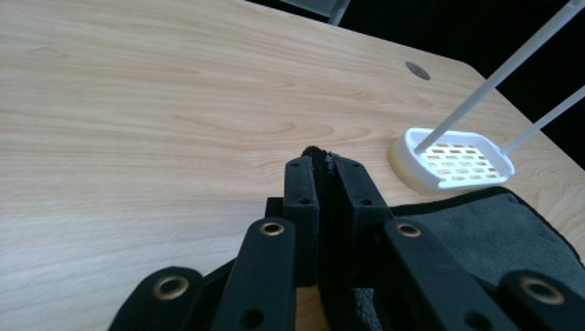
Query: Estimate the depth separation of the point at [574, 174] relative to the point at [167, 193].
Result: ~11.7 inches
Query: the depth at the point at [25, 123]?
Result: ~6.6 inches
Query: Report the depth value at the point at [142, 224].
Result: ~6.3 inches
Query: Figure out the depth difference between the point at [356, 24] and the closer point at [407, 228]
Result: ~83.8 inches
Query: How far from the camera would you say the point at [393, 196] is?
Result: ~10.2 inches
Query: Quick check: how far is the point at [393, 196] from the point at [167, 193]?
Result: ~7.2 inches
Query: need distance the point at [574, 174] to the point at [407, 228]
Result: ~23.1 inches
